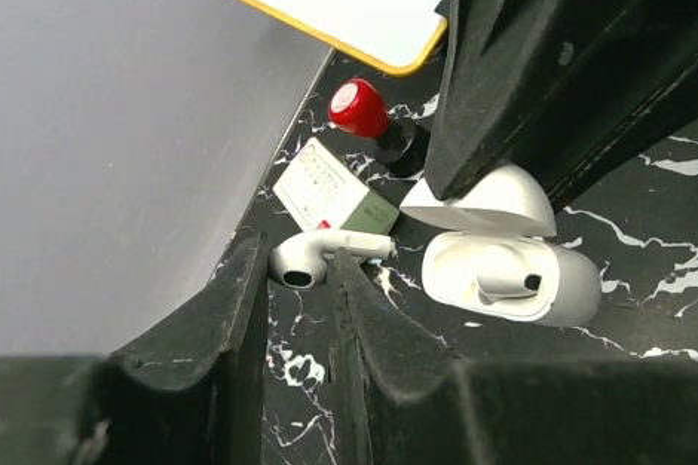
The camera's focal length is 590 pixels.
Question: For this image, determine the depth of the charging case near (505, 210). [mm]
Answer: 134 mm from the camera.

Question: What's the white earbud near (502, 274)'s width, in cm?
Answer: 1.3 cm, roughly.

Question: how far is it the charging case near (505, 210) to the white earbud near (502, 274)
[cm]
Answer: Roughly 1.7 cm.

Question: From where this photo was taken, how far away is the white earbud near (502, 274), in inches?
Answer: Somewhere near 5.5 in.

